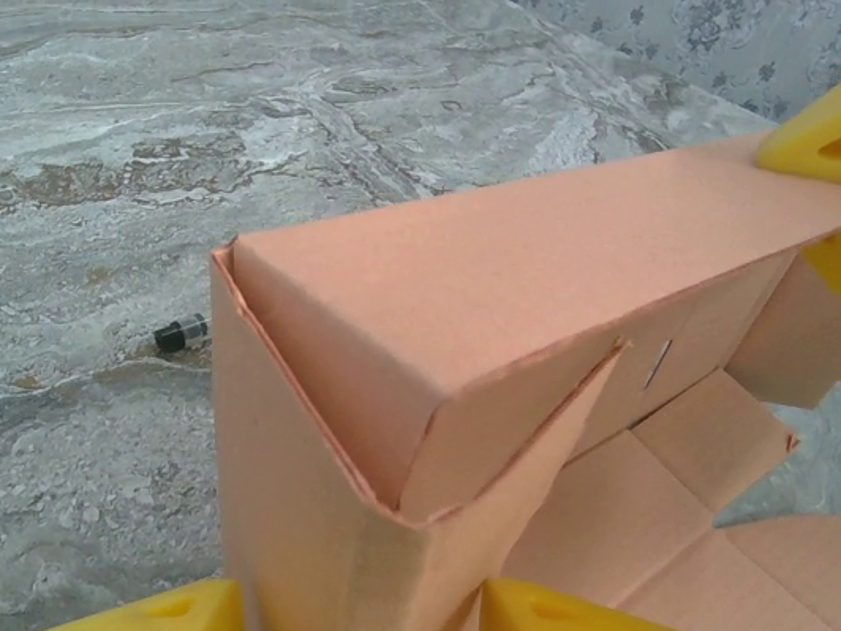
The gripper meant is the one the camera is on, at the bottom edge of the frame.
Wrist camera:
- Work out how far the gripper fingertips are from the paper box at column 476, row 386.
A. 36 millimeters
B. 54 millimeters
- B.
